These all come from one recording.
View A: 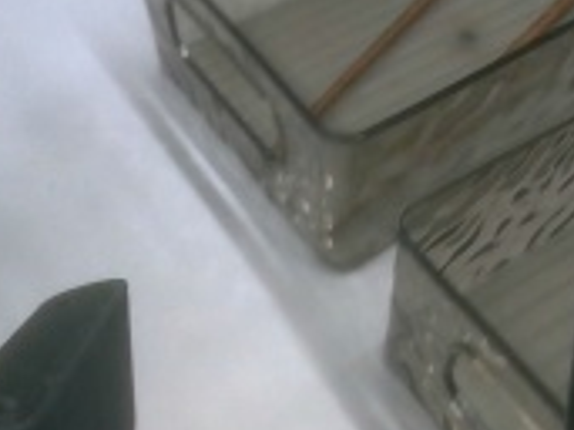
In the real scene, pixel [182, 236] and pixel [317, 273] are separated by 57mm, point to point.
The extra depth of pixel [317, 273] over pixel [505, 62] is 45mm.
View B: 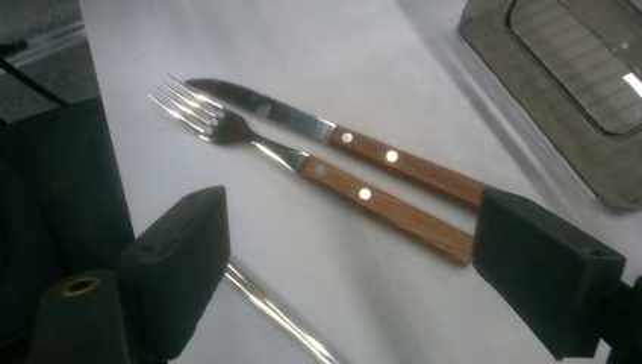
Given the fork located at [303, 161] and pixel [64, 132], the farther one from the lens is pixel [64, 132].
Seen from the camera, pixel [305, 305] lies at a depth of 168mm.
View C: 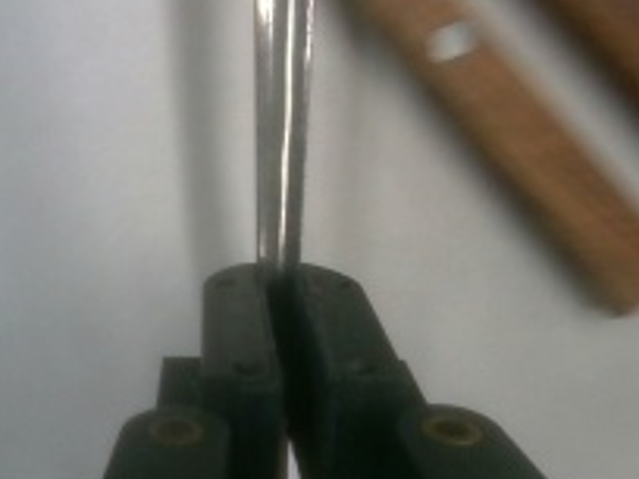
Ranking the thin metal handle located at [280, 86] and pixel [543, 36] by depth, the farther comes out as pixel [543, 36].
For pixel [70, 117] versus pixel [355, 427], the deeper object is pixel [70, 117].
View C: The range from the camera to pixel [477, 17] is 136mm.
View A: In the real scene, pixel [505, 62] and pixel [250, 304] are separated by 123mm, point to point.
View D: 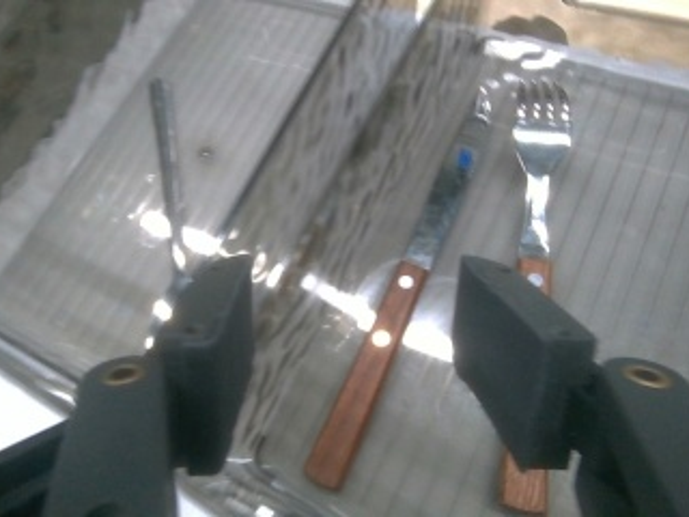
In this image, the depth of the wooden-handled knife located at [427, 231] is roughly 223mm.
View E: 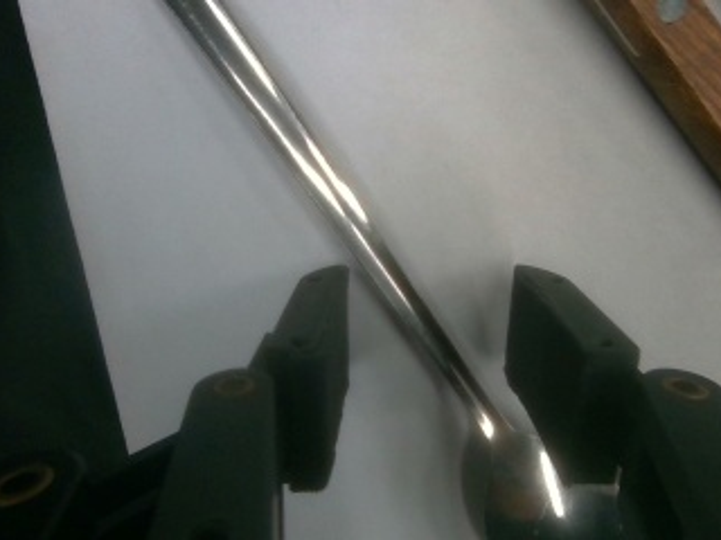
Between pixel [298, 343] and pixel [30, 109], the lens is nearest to pixel [298, 343].
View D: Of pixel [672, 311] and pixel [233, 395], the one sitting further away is pixel [672, 311].
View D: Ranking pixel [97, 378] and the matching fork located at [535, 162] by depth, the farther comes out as the matching fork located at [535, 162].
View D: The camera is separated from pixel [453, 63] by 240mm.
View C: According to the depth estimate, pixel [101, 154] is 122mm from the camera.
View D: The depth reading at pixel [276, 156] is 166mm.
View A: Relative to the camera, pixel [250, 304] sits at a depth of 275mm.
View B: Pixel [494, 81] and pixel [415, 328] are 155mm apart.
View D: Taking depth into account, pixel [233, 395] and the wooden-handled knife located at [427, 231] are 162mm apart.
